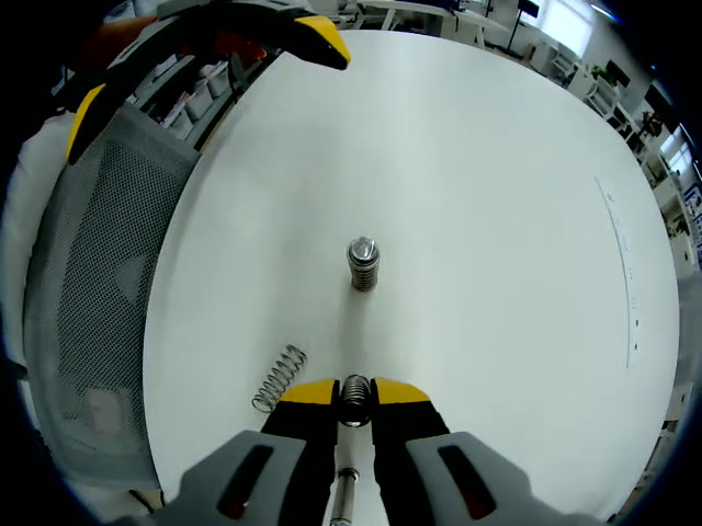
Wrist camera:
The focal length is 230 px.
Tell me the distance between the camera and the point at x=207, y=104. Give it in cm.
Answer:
approx. 116.4 centimetres
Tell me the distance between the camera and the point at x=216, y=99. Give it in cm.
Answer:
approx. 123.5 centimetres
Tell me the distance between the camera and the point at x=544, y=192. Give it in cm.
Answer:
approx. 18.2 centimetres
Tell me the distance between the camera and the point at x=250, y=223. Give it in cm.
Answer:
approx. 18.1 centimetres
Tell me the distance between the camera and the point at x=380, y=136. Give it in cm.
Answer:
approx. 20.4 centimetres
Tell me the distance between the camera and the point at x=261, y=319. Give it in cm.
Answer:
approx. 15.7 centimetres
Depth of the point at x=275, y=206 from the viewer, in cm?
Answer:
approx. 18.4 centimetres
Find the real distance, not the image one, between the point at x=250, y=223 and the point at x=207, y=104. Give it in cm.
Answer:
approx. 191.8 centimetres
